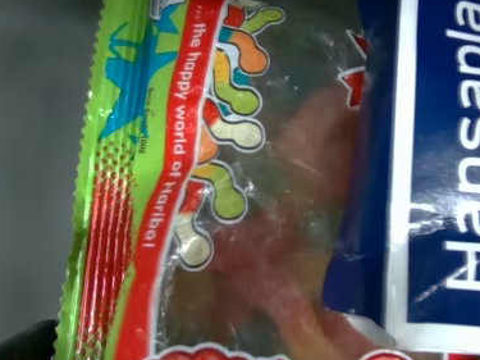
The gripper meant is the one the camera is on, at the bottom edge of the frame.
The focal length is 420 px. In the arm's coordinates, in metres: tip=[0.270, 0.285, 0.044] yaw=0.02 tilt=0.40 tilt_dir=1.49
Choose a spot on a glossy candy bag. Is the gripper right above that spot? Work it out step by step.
Glossy candy bag: pixel (213, 91)
Spot straight below the gripper: (281, 342)
Offset right in the picture ≈ -0.016 m
Offset up in the picture ≈ 0.057 m
Picture right, in the arm's axes = (cos(yaw), sin(yaw)) = (cos(0.02), sin(0.02)) = (1.000, 0.020)
Picture up, in the arm's axes = (-sin(yaw), cos(yaw)) = (-0.020, 1.000)
Move = offset right · picture right + offset up · picture up = -0.016 · (1.000, 0.020) + 0.057 · (-0.020, 1.000) = (-0.017, 0.057) m
Goal = tip + move = (0.270, 0.285) + (-0.017, 0.057) = (0.253, 0.342) m
Distance to move = √((-0.017)² + 0.057²) = 0.059 m
Lined up (within 0.02 m)? 0.059 ≥ 0.02, so no
